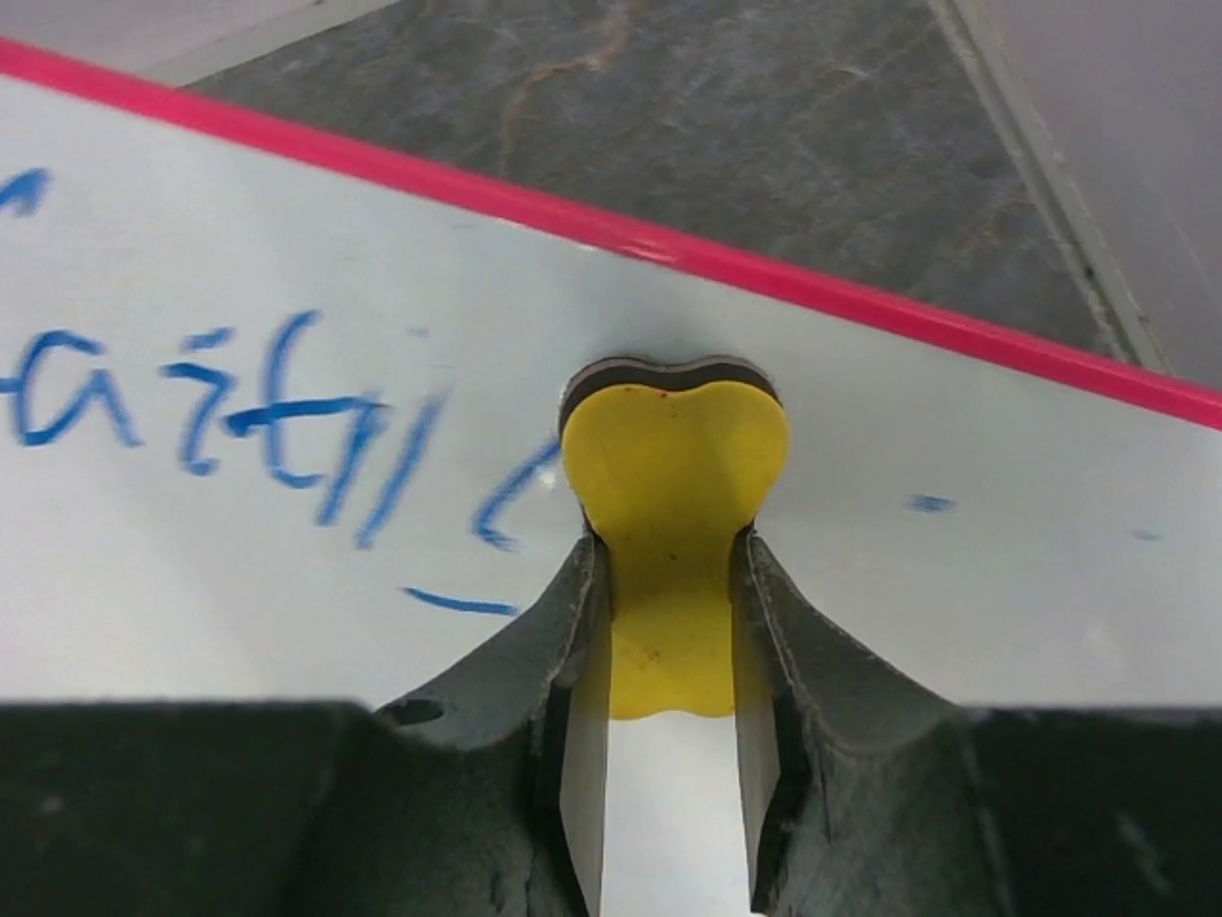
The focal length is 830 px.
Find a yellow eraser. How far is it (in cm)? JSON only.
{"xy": [674, 434], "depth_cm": 14.0}
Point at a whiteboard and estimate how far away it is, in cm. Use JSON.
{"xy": [258, 325], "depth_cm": 17.0}
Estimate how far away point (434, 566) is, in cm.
18.7
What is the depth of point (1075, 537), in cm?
17.5
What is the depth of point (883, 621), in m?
0.18
